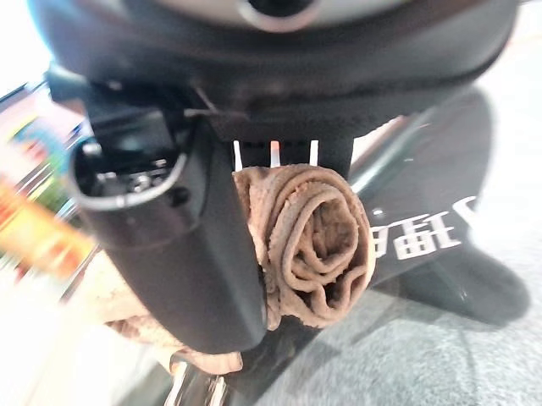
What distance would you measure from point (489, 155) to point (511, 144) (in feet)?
0.04

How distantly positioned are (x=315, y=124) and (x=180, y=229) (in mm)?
45

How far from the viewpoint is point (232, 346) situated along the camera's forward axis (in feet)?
0.32

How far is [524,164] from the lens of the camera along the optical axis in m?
0.13

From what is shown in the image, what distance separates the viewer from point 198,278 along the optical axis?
3.05 inches

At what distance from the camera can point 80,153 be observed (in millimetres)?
65

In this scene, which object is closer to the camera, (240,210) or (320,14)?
(320,14)

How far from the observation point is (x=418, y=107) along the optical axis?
62 mm

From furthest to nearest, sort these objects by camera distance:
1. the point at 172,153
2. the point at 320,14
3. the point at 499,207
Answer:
the point at 499,207 → the point at 172,153 → the point at 320,14

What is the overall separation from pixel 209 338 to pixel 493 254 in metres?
0.12

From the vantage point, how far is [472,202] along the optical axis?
0.13 meters

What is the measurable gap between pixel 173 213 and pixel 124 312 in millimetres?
77

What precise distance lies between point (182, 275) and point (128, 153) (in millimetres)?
37

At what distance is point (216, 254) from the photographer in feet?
0.25

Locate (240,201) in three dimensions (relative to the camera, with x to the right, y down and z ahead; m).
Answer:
(-0.010, -0.003, 0.083)

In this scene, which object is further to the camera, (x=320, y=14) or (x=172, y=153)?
(x=172, y=153)

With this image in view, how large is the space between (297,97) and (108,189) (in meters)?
0.05

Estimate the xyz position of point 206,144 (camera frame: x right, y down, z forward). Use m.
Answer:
(-0.017, -0.017, 0.067)

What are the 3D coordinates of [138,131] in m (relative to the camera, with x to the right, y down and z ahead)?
(-0.033, -0.019, 0.062)

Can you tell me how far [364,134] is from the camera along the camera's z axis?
0.07 meters

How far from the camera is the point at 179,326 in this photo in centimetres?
9.0

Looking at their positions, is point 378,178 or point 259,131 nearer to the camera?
point 259,131

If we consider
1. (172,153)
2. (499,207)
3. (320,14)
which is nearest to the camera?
(320,14)
